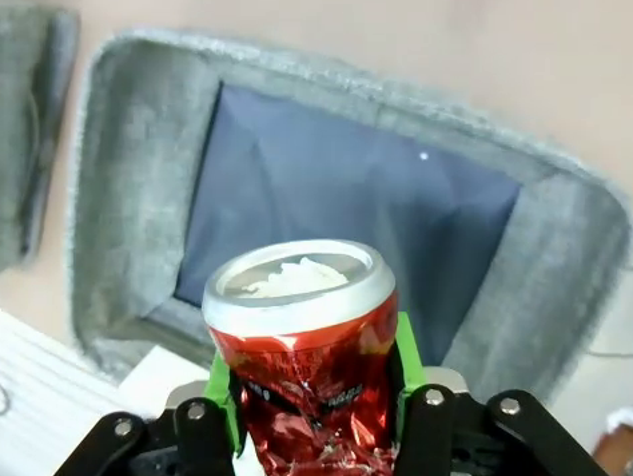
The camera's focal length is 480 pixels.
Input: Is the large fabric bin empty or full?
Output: Empty
Input: Which of these is closer to the viewer: point (114, 114) or point (279, 282)? Tell me briefly.
Output: Closer: point (279, 282)
Input: What depth would a depth sensor at the camera report for the red can at pixel (303, 353)? Tell me briefly.
Output: Roughly 115 mm.
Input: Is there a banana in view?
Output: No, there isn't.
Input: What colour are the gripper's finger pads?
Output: They are bright green.
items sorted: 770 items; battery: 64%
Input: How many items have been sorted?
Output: 770 items have been sorted.
